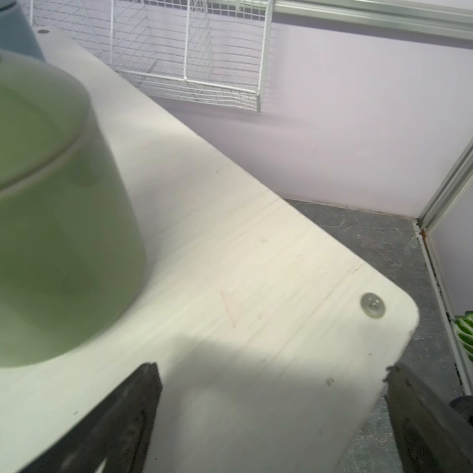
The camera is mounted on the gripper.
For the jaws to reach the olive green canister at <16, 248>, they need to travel 6.7 cm left, 5.3 cm up and 0.3 cm back.
